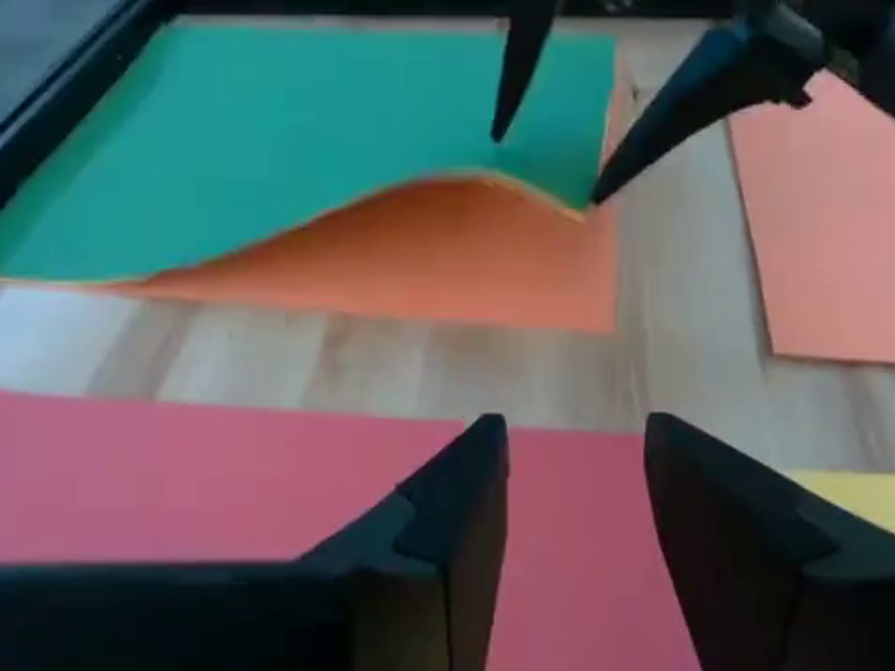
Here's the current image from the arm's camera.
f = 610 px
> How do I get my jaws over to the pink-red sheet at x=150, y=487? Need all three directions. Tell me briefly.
You'd move 14.3 cm left, 6.4 cm down and 8.2 cm forward.
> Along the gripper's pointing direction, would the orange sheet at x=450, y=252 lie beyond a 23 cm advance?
No.
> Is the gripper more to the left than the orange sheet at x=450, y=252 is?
No.
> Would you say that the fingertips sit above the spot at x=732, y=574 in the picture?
Yes.
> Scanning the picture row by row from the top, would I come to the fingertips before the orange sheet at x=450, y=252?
No.
